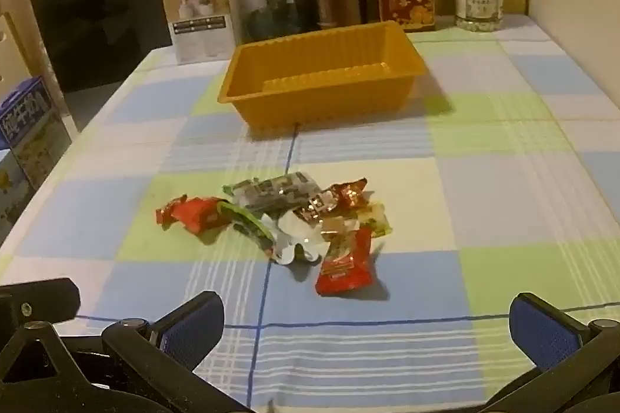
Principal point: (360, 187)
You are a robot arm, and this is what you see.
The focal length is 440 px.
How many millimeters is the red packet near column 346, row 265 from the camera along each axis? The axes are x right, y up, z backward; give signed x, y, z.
[-17, -61, -360]

